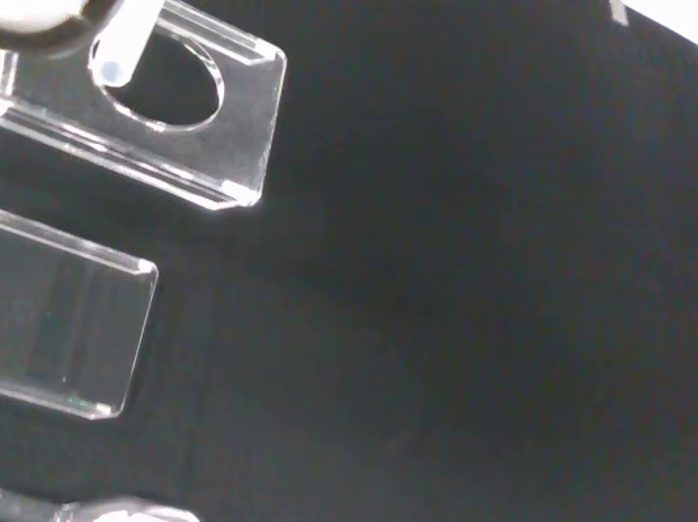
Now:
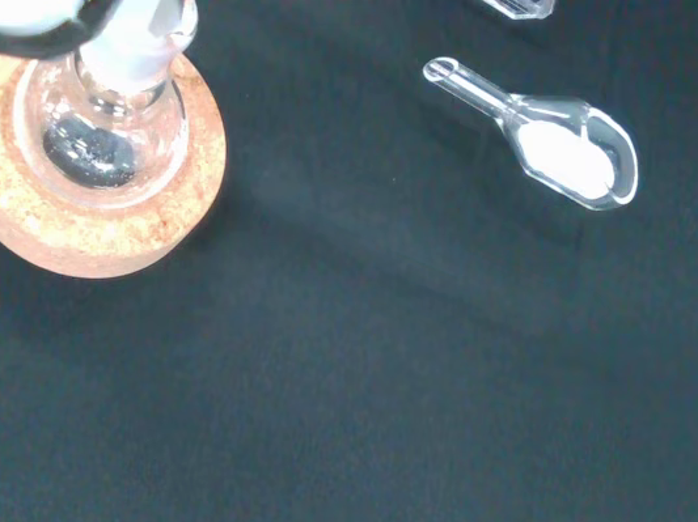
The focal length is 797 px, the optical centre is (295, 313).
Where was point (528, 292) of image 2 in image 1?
out of view
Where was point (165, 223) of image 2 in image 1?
out of view
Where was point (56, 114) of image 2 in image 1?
out of view
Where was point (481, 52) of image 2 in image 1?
[47, 462]
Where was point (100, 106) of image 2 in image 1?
out of view
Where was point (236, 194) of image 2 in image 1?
out of view
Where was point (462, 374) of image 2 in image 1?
out of view
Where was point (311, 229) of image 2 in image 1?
out of view
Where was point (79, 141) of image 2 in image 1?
out of view
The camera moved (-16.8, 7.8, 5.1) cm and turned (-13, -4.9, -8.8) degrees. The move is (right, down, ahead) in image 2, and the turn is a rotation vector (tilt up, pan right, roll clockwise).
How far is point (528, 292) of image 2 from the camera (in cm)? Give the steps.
In image 1: out of view, so can't triangulate
Depth by eye ≈ 33.4 cm
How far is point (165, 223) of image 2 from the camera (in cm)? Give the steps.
In image 1: out of view, so can't triangulate
Depth by eye ≈ 24.4 cm
